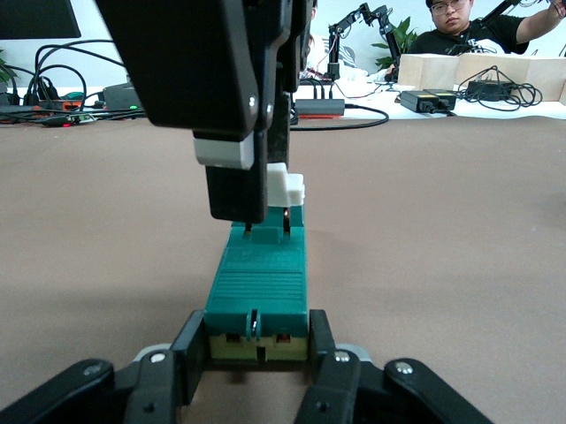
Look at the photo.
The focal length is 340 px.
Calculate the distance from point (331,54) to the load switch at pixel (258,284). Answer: Around 1318 mm.
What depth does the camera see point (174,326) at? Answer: The depth is 173 mm.
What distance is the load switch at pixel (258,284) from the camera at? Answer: Its depth is about 153 mm.
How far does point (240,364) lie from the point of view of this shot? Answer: Point (240,364) sits about 151 mm away.
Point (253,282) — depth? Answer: I'd estimate 155 mm.
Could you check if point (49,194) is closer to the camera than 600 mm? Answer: Yep.
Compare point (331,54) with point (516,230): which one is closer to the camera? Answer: Closer: point (516,230)
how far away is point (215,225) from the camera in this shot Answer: It's about 268 mm away.
